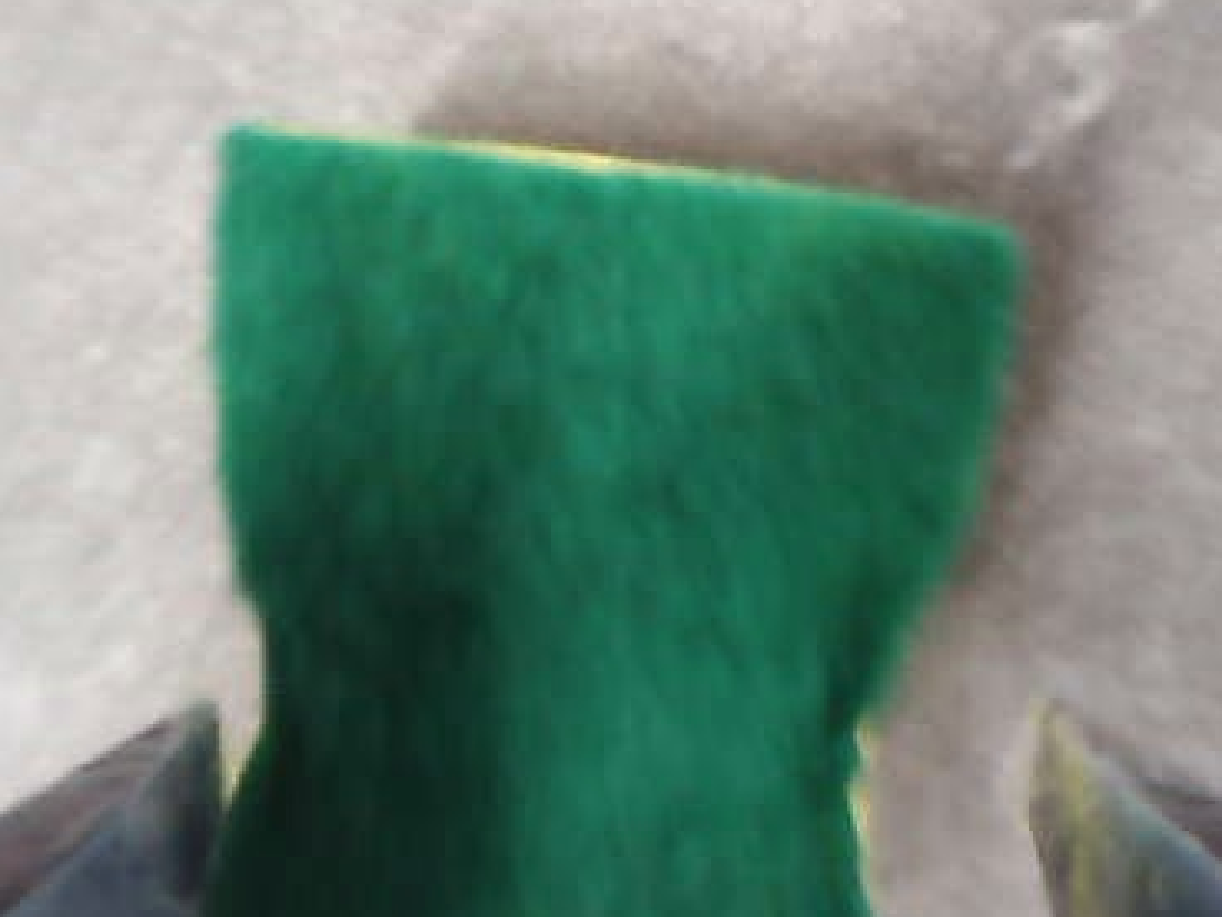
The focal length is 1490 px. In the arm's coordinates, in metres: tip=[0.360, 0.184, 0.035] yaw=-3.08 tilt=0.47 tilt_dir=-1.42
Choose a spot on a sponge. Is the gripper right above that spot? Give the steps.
Sponge: at (589, 626)
Where the gripper would land: (629, 743)
Gap right in the image: about -0.003 m
Gap up in the image: about 0.010 m
Image right, in the arm's axes = (cos(yaw), sin(yaw)) = (cos(-3.08), sin(-3.08)) = (-0.998, -0.062)
Image up, in the arm's axes = (-sin(yaw), cos(yaw)) = (0.062, -0.998)
Move = gap right * image right + gap up * image up = -0.003 * (-0.998, -0.062) + 0.010 * (0.062, -0.998) = (0.004, -0.010) m
New position = tip + move = (0.360, 0.184) + (0.004, -0.010) = (0.364, 0.174) m
Length of the move = sqrt(0.004^2 + (-0.010)^2) = 0.011 m
Lined up (within 0.02 m)? 0.011 < 0.02, so yes
